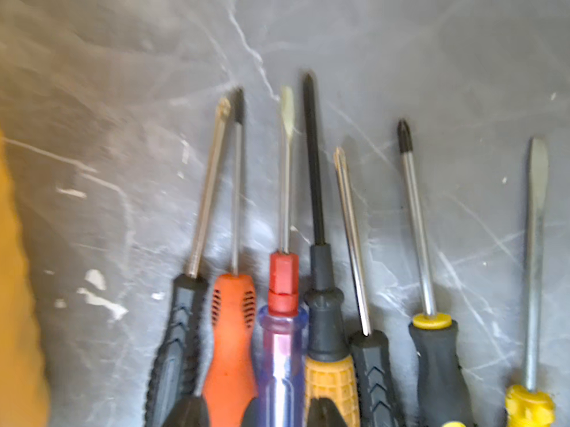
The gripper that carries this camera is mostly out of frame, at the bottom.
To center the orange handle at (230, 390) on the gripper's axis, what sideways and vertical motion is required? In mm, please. It's 5 mm left and 46 mm down in the gripper's frame.
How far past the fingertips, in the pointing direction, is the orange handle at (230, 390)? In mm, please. Roughly 44 mm.
